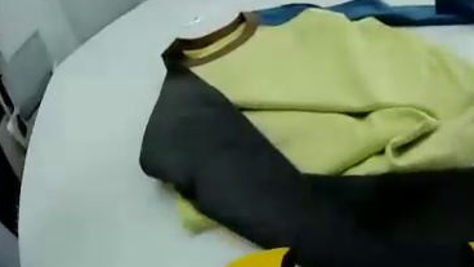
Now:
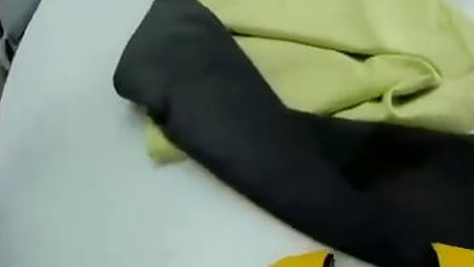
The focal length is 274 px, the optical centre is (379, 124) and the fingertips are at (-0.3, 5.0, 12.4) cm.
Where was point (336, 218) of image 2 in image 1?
[360, 263]
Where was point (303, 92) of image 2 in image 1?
[313, 156]
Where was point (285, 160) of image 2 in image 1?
[306, 219]
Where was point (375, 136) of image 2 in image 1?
[382, 184]
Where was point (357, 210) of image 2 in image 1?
[377, 254]
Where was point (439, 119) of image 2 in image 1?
[440, 159]
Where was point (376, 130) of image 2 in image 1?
[382, 180]
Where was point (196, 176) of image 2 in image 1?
[229, 241]
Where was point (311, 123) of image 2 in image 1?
[323, 182]
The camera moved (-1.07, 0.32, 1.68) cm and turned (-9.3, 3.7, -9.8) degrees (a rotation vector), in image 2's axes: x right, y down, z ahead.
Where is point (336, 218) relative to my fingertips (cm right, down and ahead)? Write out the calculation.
Match in image 1: (360, 263)
Lens distortion: too large to triangulate
Depth by eye ≈ 13.0 cm
Right of the camera ≈ -2.1 cm
Down from the camera ≈ 4.7 cm
From the fingertips = (right, down, depth) − fingertips = (-2.1, 4.7, 13.0) − (-0.3, 5.0, 12.4) = (-1.8, -0.3, 0.6) cm
If I closed now, would that point be between the fingertips? maybe
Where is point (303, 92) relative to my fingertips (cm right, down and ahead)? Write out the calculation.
Match in image 1: (313, 156)
Lens distortion: too large to triangulate
Depth by eye ≈ 16.7 cm
Right of the camera ≈ -4.8 cm
Down from the camera ≈ -2.0 cm
From the fingertips = (right, down, depth) − fingertips = (-4.8, -2.0, 16.7) − (-0.3, 5.0, 12.4) = (-4.5, -7.0, 4.3) cm
If I closed now, would that point be between the fingertips? no
